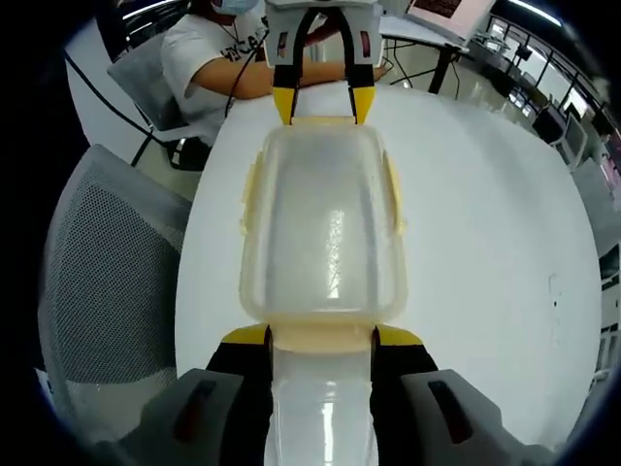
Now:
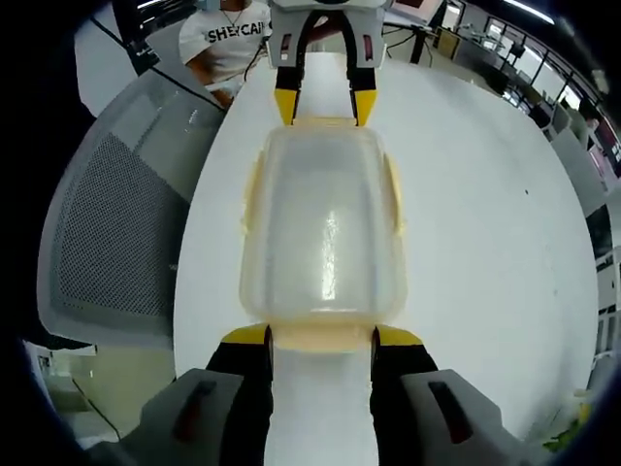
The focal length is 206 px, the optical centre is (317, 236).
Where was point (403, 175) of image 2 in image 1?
hidden
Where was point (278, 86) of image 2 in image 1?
on the gripper
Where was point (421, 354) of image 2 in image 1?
on the gripper
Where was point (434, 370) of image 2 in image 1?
on the gripper
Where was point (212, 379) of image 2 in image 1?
on the gripper
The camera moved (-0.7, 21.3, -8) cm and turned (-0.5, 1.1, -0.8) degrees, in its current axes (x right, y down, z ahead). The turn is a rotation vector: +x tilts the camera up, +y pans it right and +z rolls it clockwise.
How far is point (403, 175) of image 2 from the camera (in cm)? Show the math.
Match in image 1: hidden, so can't triangulate
Depth by eye: about 24.6 cm
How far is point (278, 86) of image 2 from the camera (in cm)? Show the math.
Match in image 1: it moves with the camera, so can't triangulate
Depth by eye: about 14.8 cm
